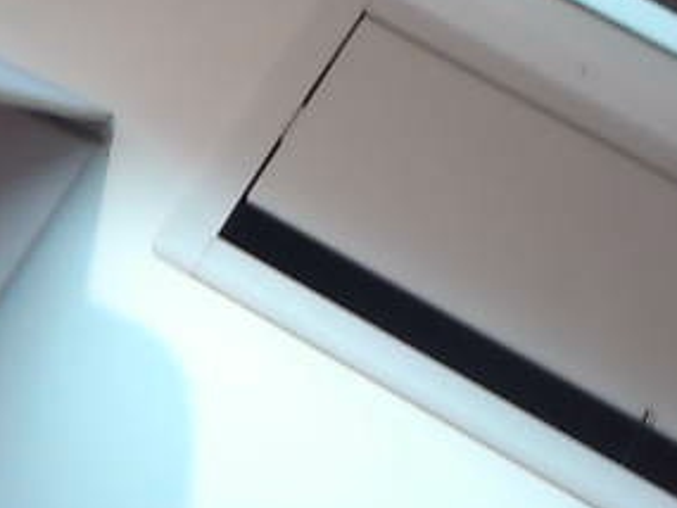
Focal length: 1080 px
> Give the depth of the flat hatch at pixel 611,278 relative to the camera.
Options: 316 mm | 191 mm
316 mm
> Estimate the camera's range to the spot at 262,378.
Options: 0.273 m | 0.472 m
0.273 m
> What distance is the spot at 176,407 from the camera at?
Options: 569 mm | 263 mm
263 mm
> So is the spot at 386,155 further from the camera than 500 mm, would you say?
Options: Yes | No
No
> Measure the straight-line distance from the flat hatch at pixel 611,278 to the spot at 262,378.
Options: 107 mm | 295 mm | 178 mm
107 mm
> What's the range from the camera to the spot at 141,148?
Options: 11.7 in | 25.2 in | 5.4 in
11.7 in
